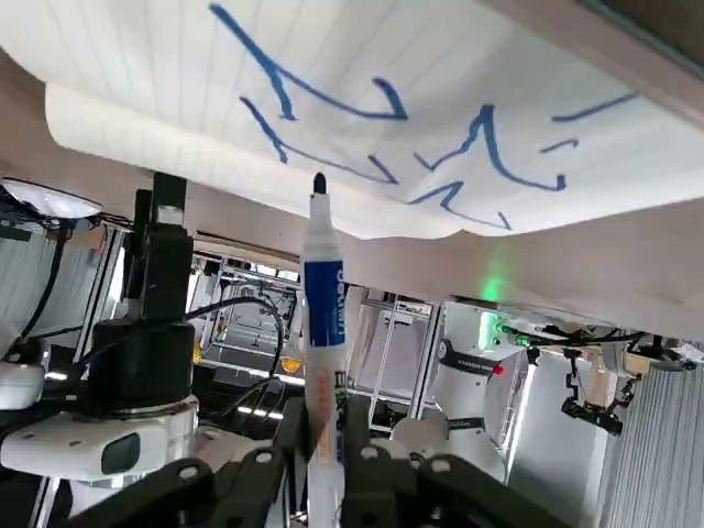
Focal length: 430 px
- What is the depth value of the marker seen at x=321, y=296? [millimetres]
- 131 millimetres
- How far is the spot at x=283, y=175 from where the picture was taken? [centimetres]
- 21.2 centimetres
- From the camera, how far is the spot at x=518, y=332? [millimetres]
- 854 millimetres
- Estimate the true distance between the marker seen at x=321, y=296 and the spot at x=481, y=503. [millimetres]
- 69 millimetres
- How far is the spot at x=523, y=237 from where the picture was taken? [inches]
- 10.1 inches
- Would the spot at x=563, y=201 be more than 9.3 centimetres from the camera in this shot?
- yes
